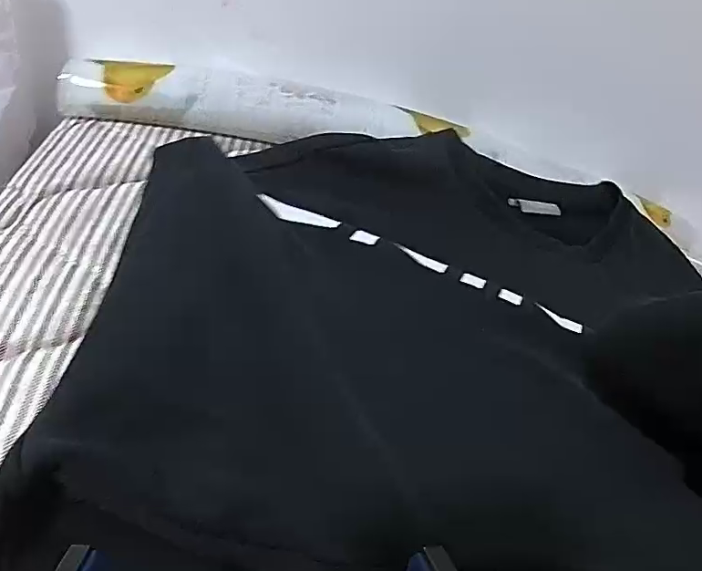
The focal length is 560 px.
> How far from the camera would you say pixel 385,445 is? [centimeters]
20.3 cm.
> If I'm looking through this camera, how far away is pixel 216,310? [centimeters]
22.6 cm.
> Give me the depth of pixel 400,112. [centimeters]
43.4 cm.
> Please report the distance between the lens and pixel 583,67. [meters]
0.446 m.
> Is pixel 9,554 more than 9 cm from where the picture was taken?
Yes.
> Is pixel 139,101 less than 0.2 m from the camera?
No.
